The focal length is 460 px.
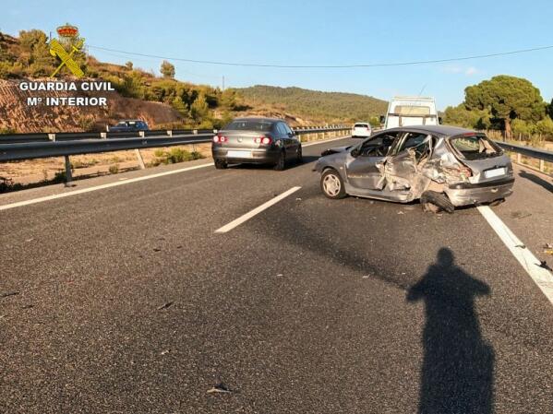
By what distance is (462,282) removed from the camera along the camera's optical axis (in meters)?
4.21

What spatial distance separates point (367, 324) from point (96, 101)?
40461mm

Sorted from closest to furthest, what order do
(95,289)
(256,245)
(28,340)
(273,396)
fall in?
(273,396)
(28,340)
(95,289)
(256,245)

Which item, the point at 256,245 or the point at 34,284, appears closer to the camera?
the point at 34,284

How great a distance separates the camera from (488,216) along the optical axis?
7391mm

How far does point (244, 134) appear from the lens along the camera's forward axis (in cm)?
1241

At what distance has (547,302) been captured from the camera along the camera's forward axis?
371 centimetres

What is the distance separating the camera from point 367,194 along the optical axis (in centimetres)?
830

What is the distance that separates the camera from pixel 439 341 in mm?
3044

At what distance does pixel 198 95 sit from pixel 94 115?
23137 mm

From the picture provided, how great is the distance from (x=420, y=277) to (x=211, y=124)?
1564 inches

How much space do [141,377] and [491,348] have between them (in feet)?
7.11

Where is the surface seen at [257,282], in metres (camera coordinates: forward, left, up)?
(4.11, 0.17, -0.67)

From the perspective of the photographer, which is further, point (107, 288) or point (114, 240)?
point (114, 240)

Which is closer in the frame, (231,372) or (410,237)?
(231,372)

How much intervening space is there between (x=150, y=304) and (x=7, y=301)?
1.11 meters

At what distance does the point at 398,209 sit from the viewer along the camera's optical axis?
7892 millimetres

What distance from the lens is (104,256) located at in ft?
15.7

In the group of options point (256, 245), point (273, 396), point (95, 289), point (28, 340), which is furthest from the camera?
point (256, 245)

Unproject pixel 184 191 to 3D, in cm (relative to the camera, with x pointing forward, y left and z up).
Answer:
(906, 182, 31)

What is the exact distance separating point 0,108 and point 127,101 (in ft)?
44.3

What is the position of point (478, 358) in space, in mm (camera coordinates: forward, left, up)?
(2827, -1241, -930)

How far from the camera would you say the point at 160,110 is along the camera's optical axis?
150 feet
